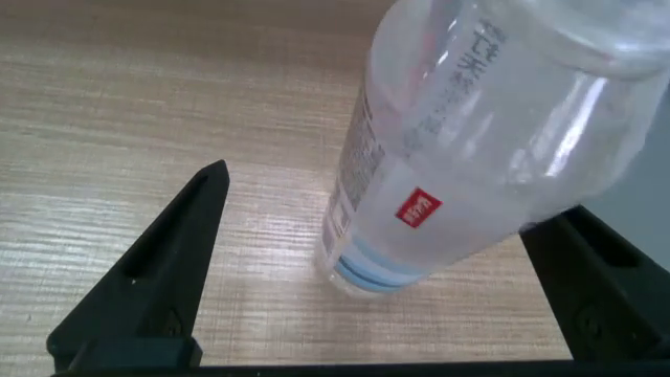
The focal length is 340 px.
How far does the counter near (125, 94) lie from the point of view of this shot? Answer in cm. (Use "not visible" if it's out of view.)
23.9

